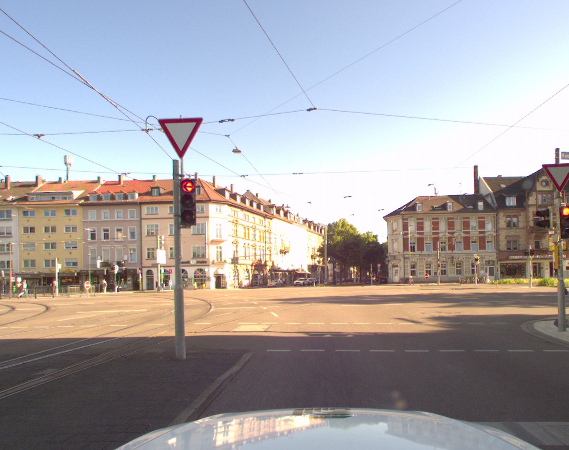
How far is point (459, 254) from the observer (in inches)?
2150

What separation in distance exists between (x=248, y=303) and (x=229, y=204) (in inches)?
1756

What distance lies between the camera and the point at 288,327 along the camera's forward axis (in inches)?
378

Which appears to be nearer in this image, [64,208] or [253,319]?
[253,319]

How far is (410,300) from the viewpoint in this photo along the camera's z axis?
710 inches

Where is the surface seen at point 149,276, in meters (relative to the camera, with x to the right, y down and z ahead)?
(-22.02, 8.64, 60.38)

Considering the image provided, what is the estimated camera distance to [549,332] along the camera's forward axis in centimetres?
792

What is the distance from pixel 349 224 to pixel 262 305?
5427cm

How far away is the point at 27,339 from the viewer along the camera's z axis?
913 centimetres

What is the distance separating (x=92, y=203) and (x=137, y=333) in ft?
196

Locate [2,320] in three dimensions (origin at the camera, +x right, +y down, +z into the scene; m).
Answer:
(-10.35, 3.57, 13.78)

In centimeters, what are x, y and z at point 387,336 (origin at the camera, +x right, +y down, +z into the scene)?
(251, 266, 812)

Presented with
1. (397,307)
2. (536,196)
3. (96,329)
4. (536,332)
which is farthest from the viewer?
(536,196)

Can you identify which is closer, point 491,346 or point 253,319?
point 491,346

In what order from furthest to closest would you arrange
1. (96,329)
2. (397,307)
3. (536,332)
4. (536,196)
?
1. (536,196)
2. (397,307)
3. (96,329)
4. (536,332)

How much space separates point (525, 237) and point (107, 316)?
60.6m

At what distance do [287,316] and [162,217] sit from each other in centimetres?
5284

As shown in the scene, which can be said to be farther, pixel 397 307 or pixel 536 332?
pixel 397 307

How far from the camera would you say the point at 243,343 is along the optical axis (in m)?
7.63

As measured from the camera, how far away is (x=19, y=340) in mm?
8939

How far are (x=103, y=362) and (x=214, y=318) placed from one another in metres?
6.15

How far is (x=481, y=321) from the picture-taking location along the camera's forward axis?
10126 mm

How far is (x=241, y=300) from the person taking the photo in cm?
2173
